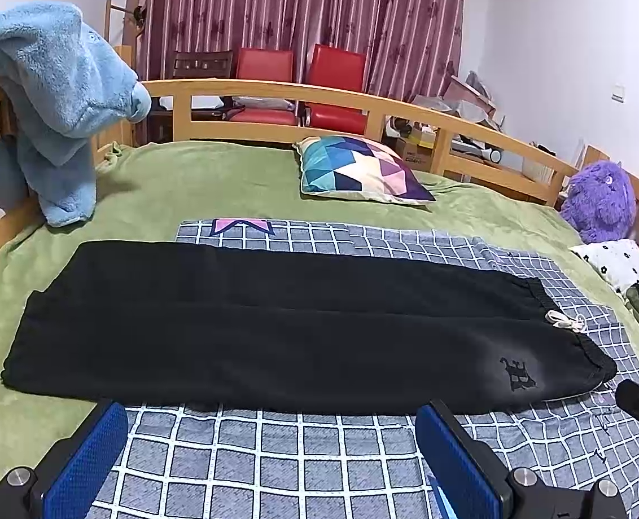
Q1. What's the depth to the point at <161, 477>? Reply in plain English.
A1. Estimated at 24.3 cm.

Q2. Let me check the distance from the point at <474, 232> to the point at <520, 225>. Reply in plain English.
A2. About 34.2 cm, straight-line.

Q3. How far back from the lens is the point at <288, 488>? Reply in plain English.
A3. About 26.3 cm from the camera.

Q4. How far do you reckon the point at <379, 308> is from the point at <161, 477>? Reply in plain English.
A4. Roughly 37.4 cm in a straight line.

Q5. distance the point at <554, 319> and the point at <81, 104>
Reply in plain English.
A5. Straight line: 96.9 cm.

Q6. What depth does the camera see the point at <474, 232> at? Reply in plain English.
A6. That's 89.1 cm.

